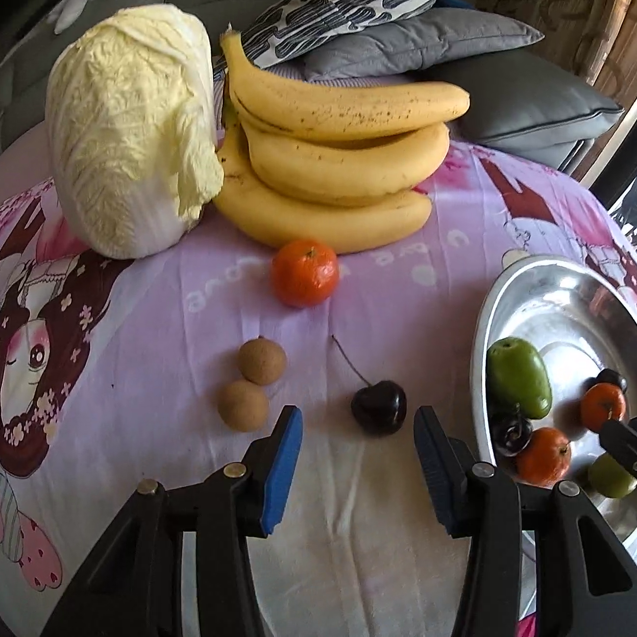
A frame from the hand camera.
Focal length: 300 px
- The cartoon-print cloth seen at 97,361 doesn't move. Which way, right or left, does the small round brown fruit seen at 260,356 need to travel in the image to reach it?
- left
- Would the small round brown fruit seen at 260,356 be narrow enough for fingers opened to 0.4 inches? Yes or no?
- no
